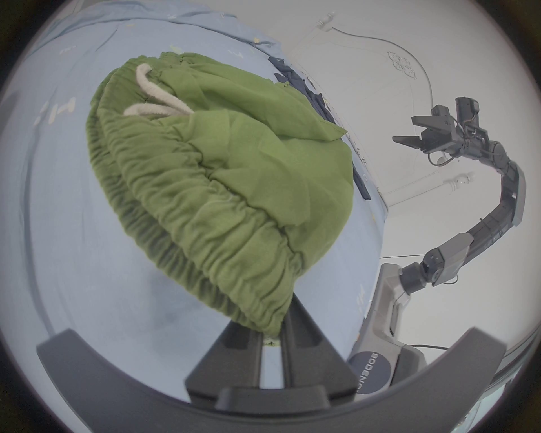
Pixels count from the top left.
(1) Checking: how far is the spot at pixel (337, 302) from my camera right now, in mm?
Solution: Around 167 mm.
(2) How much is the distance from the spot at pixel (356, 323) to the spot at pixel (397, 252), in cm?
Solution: approx 37.7 cm
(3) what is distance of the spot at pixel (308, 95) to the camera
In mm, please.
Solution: The depth is 471 mm.
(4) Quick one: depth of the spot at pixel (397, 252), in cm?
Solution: It's roughly 40.3 cm from the lens.
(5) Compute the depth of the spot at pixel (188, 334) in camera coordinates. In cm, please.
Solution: Around 6.6 cm.
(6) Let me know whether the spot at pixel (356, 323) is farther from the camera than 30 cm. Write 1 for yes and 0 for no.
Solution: 0
